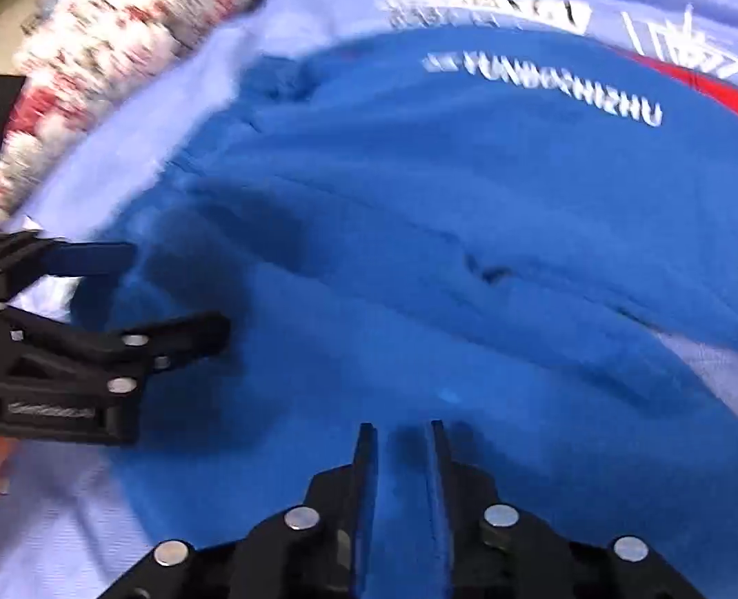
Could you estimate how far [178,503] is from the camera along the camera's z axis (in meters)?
0.157

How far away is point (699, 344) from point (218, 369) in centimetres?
21.7

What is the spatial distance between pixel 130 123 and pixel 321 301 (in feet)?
1.056

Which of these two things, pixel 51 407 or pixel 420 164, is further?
pixel 420 164

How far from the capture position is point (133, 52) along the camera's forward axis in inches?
12.67

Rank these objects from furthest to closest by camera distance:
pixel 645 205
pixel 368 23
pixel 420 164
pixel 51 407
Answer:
pixel 368 23, pixel 420 164, pixel 645 205, pixel 51 407

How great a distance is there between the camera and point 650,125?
194 millimetres

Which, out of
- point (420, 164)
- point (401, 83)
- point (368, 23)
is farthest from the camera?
point (368, 23)

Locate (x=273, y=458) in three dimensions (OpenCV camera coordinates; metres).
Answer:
(-0.039, 0.062, 0.158)

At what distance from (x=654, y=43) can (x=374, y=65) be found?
221 mm

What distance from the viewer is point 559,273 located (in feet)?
0.567

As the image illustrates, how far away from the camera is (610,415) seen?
13.6 centimetres

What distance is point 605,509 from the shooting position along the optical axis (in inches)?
4.64

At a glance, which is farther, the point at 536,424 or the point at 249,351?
the point at 249,351

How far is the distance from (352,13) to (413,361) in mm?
397

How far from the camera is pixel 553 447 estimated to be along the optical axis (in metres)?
0.135

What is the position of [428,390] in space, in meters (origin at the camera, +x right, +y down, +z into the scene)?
(0.022, 0.034, 0.157)

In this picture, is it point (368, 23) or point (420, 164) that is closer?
point (420, 164)

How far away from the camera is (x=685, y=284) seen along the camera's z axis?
0.509 ft

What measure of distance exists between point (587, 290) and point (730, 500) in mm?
110

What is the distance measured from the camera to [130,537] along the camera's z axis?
0.533 feet

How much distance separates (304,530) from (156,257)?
19.2 centimetres

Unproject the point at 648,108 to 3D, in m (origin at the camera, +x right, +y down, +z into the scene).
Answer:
(0.164, -0.120, 0.196)
